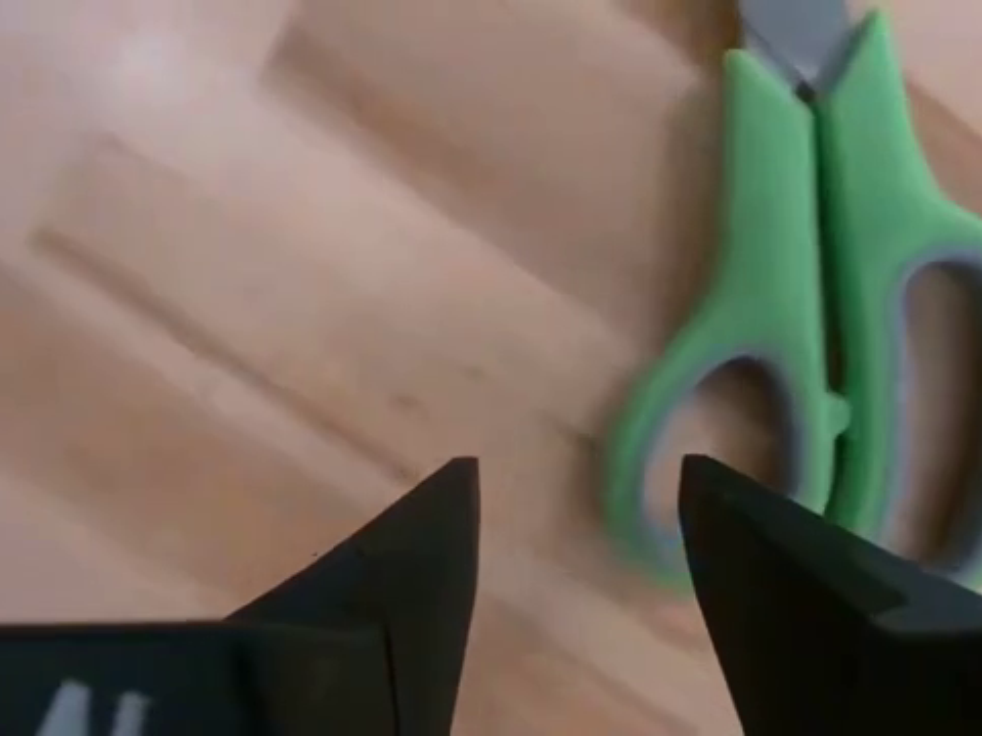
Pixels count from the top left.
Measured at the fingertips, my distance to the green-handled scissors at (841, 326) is 5.0 centimetres.
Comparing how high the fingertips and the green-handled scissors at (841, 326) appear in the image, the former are lower.
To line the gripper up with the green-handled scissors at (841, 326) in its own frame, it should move 4.3 centimetres right and 2.3 centimetres up.
